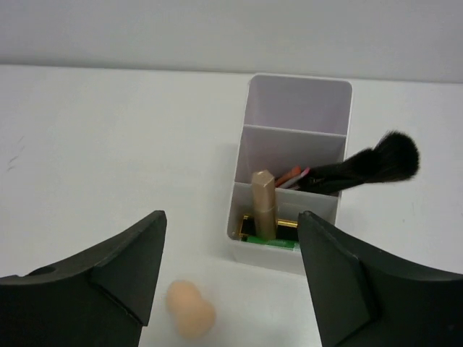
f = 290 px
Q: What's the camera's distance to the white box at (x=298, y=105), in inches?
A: roughly 11.4 in
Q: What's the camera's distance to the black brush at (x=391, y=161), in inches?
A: roughly 7.5 in
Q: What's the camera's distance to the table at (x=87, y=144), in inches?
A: roughly 16.7 in
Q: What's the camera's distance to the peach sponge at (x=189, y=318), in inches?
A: roughly 10.1 in
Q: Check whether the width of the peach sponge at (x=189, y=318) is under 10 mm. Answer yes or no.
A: no
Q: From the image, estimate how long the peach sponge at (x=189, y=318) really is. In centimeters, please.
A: roughly 5.6 cm
